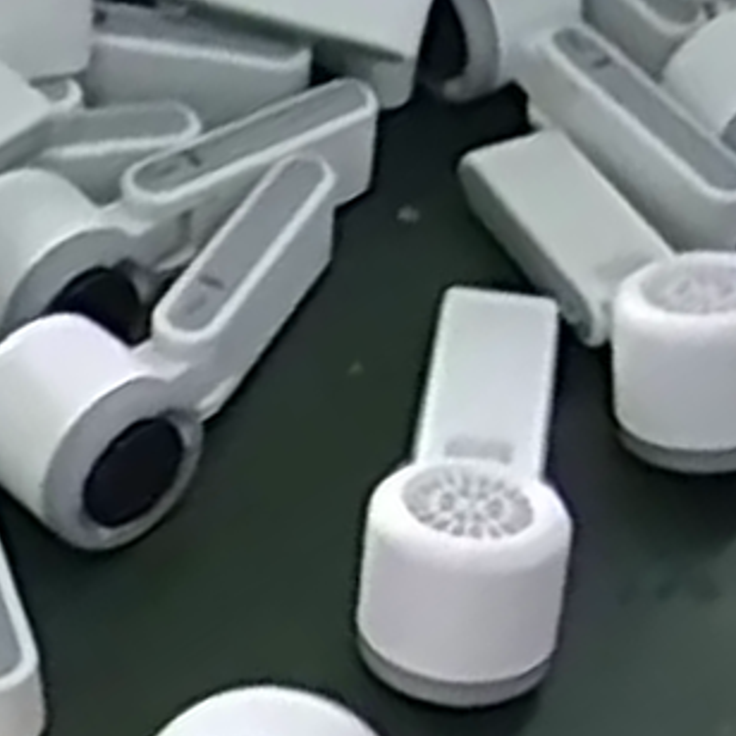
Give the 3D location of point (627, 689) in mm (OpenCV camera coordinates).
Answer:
(78, 96, 567)

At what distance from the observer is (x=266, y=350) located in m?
0.646

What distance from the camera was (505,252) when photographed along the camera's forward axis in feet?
2.307

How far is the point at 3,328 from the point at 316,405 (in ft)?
0.356

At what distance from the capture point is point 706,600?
1.973 ft

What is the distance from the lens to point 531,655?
1.791ft

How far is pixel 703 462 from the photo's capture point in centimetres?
62.2

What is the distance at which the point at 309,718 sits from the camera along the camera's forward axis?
0.379 m

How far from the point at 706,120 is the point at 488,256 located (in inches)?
3.66

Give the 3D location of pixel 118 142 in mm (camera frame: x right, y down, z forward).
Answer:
(-86, -77, 667)

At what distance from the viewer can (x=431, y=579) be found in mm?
531

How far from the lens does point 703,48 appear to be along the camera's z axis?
0.732 meters

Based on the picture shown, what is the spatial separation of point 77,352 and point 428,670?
0.496 ft

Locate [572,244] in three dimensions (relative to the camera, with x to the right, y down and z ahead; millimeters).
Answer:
(71, -42, 671)

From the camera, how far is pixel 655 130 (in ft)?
2.273

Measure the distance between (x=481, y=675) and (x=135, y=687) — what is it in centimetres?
11.0

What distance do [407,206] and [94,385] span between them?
6.98 inches
